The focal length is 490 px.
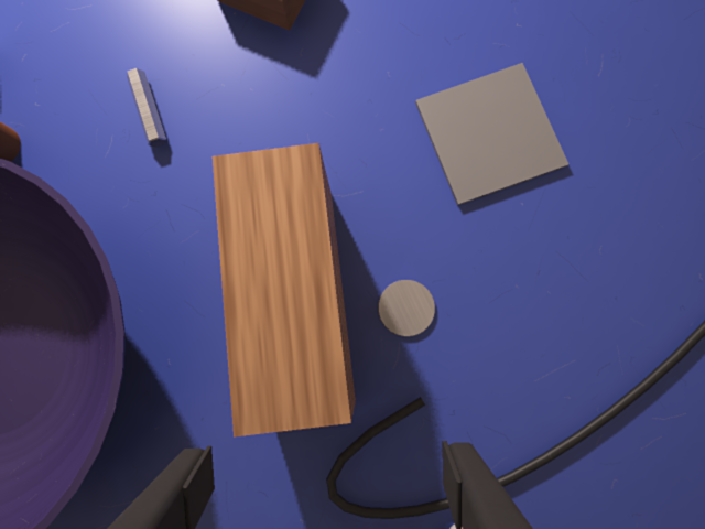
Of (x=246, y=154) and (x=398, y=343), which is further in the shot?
(x=398, y=343)

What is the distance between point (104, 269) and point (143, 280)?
4.7cm

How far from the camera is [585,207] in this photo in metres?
0.224

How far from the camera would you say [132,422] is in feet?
0.707

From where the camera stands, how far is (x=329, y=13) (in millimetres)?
244

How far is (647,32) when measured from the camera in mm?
237

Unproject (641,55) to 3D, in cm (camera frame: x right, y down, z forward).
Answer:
(14.0, -10.1, 23.5)

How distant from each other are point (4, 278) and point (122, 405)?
0.080 m

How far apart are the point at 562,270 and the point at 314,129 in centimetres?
13.3

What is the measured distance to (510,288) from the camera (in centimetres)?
21.9

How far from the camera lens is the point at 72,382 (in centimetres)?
21.4

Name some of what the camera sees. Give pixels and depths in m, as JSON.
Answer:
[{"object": "coin", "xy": [407, 308], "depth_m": 0.217}, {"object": "block", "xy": [282, 291], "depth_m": 0.164}, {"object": "tile", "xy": [490, 133], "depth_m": 0.228}]

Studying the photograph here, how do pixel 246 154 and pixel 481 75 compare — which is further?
pixel 481 75

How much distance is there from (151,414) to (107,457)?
0.085ft

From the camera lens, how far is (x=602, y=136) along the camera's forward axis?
0.753ft

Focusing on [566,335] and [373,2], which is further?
[373,2]

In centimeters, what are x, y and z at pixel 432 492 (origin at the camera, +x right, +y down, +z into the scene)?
(3.4, 9.7, 20.7)

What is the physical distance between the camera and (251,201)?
16.9cm
